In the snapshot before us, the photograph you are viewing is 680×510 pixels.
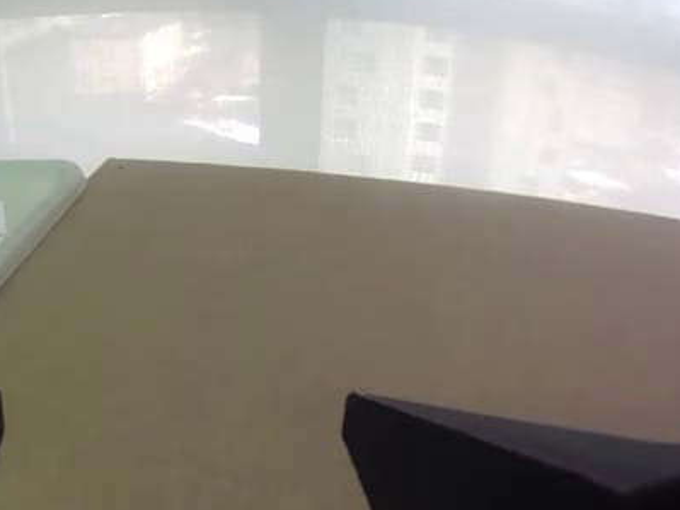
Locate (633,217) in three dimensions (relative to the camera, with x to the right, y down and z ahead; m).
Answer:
(0.317, -0.038, 0.570)

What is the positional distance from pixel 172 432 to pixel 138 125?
0.61 metres

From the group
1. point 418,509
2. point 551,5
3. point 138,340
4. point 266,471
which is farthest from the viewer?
point 551,5

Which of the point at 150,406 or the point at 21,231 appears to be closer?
the point at 150,406

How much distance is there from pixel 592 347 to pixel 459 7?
49.4 centimetres

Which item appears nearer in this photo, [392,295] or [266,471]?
[266,471]

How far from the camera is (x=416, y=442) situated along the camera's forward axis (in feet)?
0.29

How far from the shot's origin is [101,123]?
0.77m

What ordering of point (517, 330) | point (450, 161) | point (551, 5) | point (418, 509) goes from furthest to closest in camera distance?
point (450, 161), point (551, 5), point (517, 330), point (418, 509)

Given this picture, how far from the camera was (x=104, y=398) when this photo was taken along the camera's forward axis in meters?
0.28

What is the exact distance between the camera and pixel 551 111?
75.6 cm

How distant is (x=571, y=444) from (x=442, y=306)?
12.78 inches

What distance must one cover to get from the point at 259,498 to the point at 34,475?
0.339ft

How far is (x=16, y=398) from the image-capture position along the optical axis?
265 mm

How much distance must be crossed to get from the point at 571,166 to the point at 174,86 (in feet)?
1.85

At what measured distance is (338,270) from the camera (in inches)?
16.47

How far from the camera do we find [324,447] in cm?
27.1

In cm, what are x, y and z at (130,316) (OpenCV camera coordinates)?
(-12.8, 3.8, 34.4)

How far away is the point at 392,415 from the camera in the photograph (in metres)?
0.10

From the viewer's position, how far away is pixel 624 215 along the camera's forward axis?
0.57 meters

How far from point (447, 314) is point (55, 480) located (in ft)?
0.84

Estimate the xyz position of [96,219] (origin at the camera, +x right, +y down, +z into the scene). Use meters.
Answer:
(-0.199, -0.030, 0.454)
